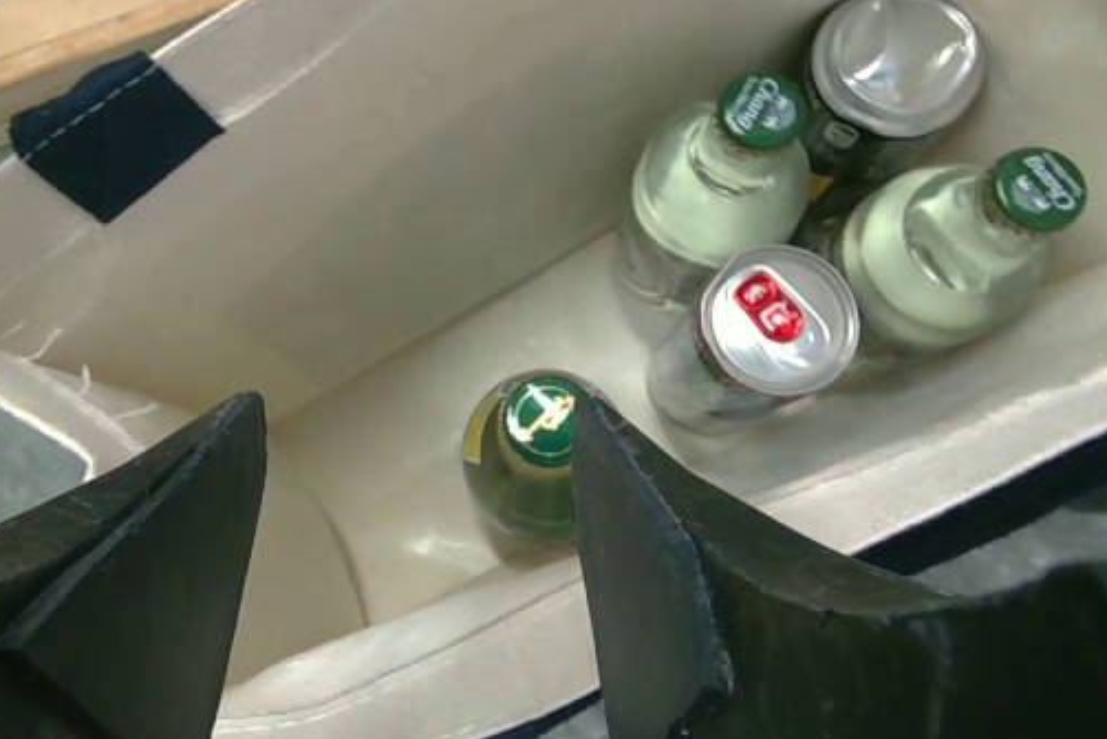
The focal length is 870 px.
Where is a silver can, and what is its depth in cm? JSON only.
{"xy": [768, 334], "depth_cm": 28.7}
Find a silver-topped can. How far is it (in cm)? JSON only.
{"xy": [896, 73], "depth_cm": 28.8}
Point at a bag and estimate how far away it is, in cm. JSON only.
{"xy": [347, 201], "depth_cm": 27.1}
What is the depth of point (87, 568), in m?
0.079
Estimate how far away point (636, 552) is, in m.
0.093
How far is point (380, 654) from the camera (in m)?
0.191
